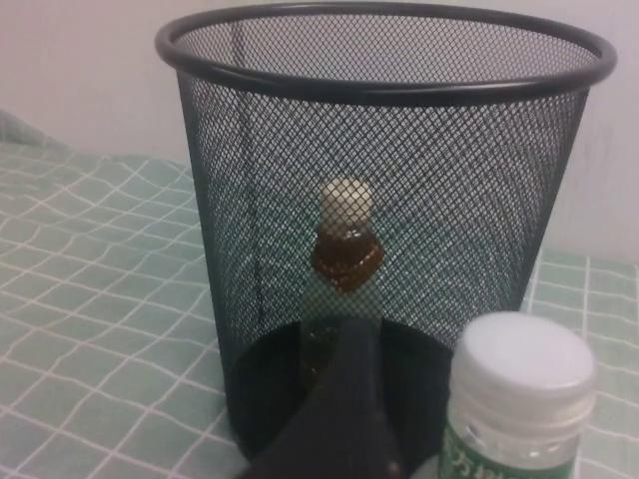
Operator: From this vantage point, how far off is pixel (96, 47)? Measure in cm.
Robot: 80.1 centimeters
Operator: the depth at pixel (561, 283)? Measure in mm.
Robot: 613 millimeters
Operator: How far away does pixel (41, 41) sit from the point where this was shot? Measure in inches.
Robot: 32.9 inches
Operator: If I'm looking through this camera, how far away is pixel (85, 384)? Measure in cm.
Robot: 49.2 centimeters
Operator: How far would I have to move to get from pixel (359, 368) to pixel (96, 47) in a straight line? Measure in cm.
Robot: 81.8 centimeters
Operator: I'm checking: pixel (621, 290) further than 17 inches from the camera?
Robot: Yes
